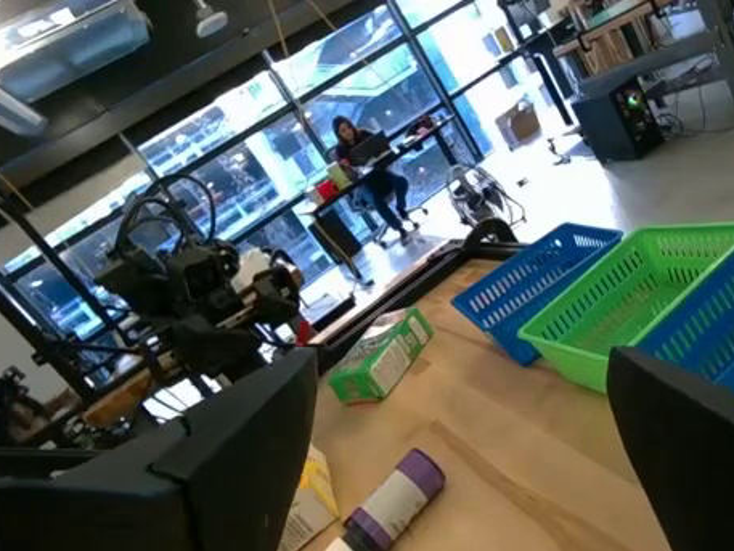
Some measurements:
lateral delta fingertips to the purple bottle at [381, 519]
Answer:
Left by 4 centimetres
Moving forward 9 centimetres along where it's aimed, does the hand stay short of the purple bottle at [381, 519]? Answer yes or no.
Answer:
Yes
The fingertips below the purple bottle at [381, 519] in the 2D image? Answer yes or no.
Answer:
No
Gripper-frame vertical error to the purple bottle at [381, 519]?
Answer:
Down by 22 centimetres
